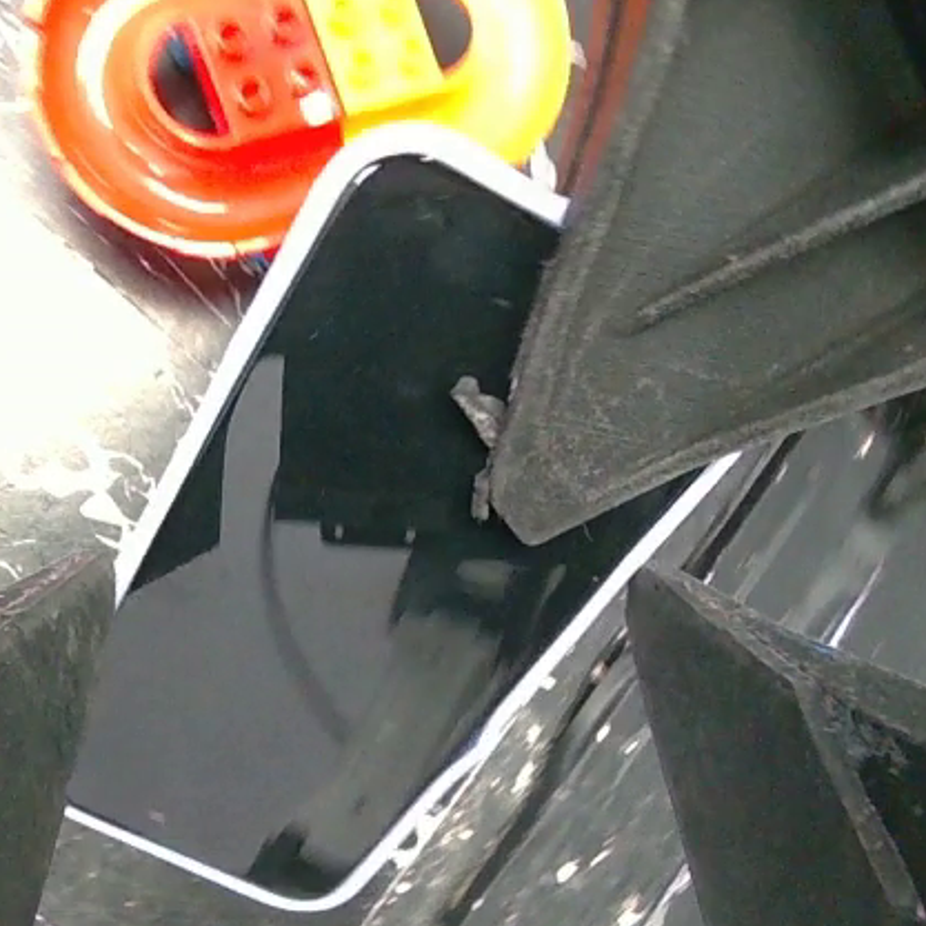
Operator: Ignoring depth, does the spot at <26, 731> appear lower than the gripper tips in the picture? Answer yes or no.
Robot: yes
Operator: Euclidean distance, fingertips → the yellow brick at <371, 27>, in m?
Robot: 0.171 m
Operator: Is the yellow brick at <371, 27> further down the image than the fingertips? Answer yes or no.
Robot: no
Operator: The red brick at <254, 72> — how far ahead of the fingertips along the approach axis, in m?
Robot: 0.150 m
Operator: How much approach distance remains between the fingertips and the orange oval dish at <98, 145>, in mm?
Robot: 127 mm
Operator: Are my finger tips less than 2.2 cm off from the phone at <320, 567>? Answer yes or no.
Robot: yes
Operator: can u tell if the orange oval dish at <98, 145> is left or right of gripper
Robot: left
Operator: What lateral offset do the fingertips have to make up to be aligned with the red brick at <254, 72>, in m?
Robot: left 0.033 m
